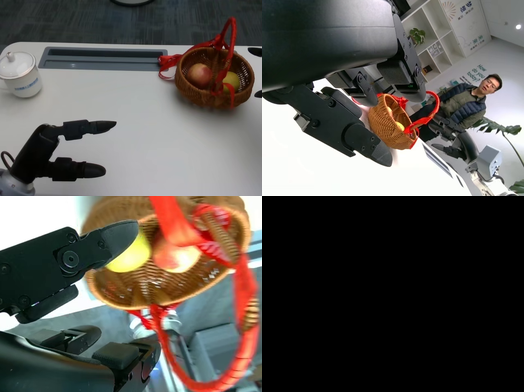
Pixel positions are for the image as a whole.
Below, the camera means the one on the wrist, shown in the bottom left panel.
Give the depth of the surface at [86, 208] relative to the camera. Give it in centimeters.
about 25.9 centimeters
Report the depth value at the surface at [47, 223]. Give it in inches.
about 10.3 inches
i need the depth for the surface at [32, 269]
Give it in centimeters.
about 7.7 centimeters
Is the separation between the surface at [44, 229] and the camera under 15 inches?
yes
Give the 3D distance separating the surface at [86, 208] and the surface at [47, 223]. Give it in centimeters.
about 5.0 centimeters
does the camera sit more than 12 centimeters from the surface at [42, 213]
yes
